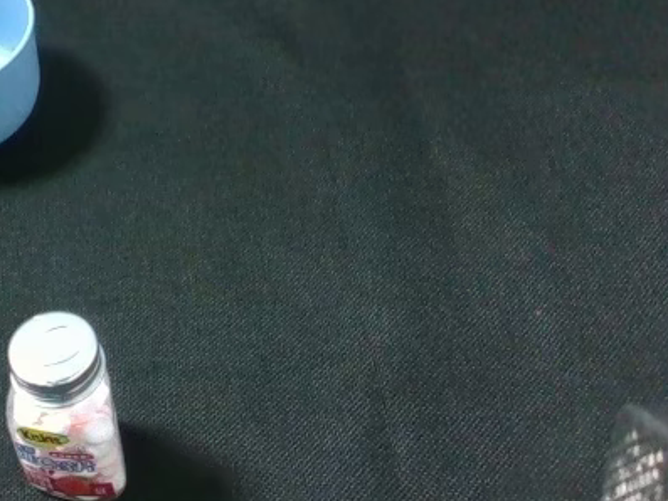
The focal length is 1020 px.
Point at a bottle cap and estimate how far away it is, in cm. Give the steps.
Position in the image: (53, 352)
Edge pixels: (10, 368), (98, 346)
Size in the image = sqrt((98 - 10)**2 + (368 - 346)**2) = 91 px
Physical size ~ 3.0 cm
Depth = focal length * physical size / size in the image = 1020 * 3.0 / 91 = 33.6 cm
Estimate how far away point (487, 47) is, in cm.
57.3
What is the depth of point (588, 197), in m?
0.498
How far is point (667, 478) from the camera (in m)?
0.099
